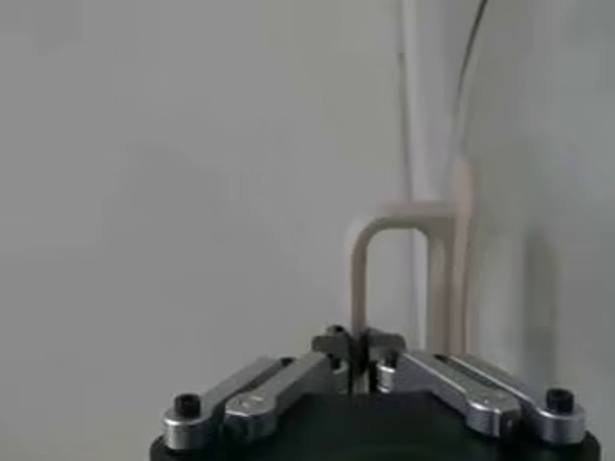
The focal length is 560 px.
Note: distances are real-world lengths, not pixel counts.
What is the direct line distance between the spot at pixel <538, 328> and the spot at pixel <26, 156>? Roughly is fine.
Best guess: 570 mm.

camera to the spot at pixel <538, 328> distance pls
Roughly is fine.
Estimated at 238 mm.

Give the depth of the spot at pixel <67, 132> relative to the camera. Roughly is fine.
Looks like 612 mm.

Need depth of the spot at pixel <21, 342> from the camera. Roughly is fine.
The depth is 663 mm.

